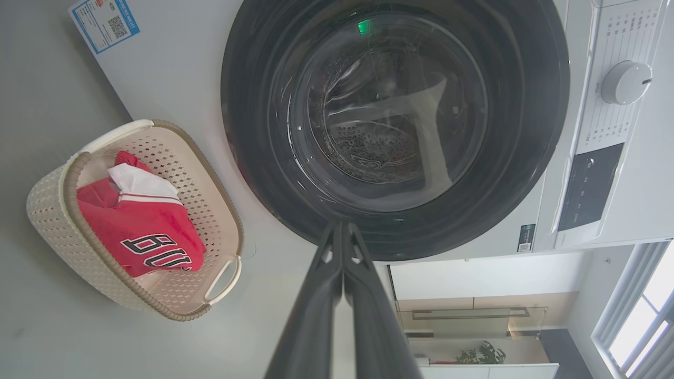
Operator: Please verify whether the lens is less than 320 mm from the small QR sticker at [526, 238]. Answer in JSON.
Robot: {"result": false}
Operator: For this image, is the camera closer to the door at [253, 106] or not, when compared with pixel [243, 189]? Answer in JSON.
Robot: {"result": true}
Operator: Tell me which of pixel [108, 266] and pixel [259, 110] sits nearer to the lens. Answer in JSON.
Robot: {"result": "pixel [108, 266]"}
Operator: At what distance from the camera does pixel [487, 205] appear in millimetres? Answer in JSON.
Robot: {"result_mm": 377}
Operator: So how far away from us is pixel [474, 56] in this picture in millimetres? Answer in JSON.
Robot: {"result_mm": 329}
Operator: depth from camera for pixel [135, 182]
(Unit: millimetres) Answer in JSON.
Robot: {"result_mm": 374}
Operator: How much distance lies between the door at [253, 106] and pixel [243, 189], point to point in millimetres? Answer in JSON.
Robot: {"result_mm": 167}
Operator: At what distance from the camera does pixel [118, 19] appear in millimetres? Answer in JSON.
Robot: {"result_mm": 339}
